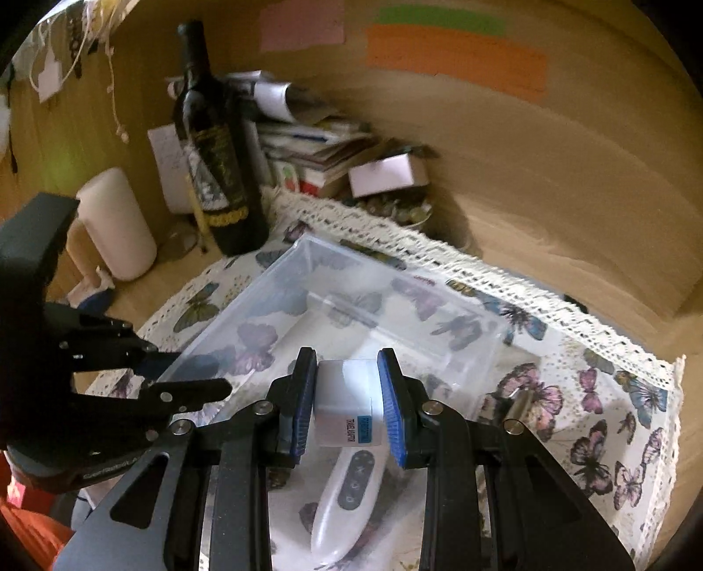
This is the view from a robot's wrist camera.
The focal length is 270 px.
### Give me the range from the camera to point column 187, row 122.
It's roughly 7.8 inches from the lens.

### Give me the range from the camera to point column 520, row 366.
It's roughly 8.2 inches from the lens.

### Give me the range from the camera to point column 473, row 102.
It's roughly 8.6 inches from the lens.

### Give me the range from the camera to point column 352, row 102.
It's roughly 11.6 inches from the lens.

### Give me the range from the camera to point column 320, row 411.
It's roughly 3.9 inches from the lens.

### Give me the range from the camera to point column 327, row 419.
It's roughly 3.9 inches from the lens.

